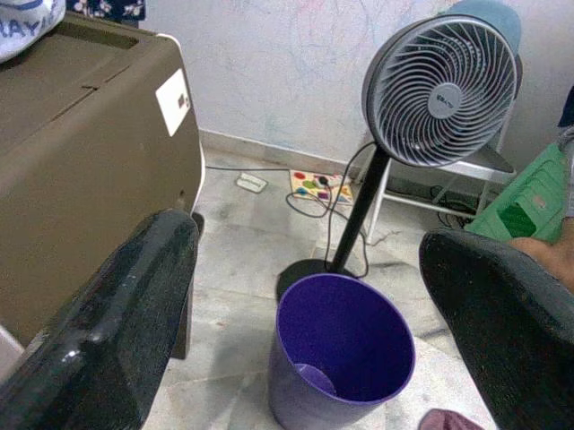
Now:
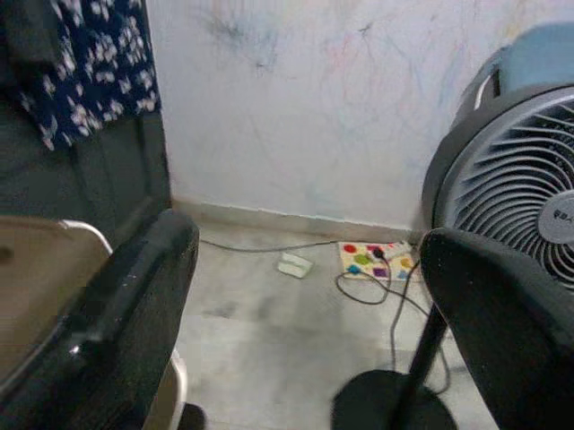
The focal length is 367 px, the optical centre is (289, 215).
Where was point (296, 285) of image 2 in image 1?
[252, 197]
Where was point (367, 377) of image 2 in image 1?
[305, 263]
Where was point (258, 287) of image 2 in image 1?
[220, 195]
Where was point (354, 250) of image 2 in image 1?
[303, 177]
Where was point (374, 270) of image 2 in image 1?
[318, 193]
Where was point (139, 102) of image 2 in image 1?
[126, 7]
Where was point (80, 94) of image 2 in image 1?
out of view
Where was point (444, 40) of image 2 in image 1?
[396, 0]
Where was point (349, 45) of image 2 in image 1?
out of view
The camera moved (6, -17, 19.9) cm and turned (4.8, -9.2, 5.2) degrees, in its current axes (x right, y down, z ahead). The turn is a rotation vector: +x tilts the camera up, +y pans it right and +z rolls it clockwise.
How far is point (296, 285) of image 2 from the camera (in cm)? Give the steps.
Same point in image 1: (252, 197)
Lens distortion: small
With the camera's turn undone = (252, 197) rotated by (-4.8, 9.2, -5.2) degrees = (311, 229)
Parallax in y = 229 - 285 = -56 px
Pixels from centre = 229 - 215 = 14 px
Depth = (focal length * move down - pixels from centre * move ahead) / parallax = (367 * (-17) - 14 * 19.9) / (-56) = (-6239 - 278.6) / (-56) = -6517.6 / (-56) = 116.4 cm
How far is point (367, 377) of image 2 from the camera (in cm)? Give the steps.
Same point in image 1: (305, 263)
Lens distortion: small
With the camera's turn undone = (305, 263) rotated by (-4.8, 9.2, -5.2) degrees = (372, 292)
Parallax in y = 292 - 377 = -85 px
Pixels from centre = 292 - 215 = 77 px
Depth = (focal length * move down - pixels from centre * move ahead) / parallax = (367 * (-17) - 77 * 19.9) / (-85) = (-6239 - 1532.3) / (-85) = -7771.3 / (-85) = 91.4 cm
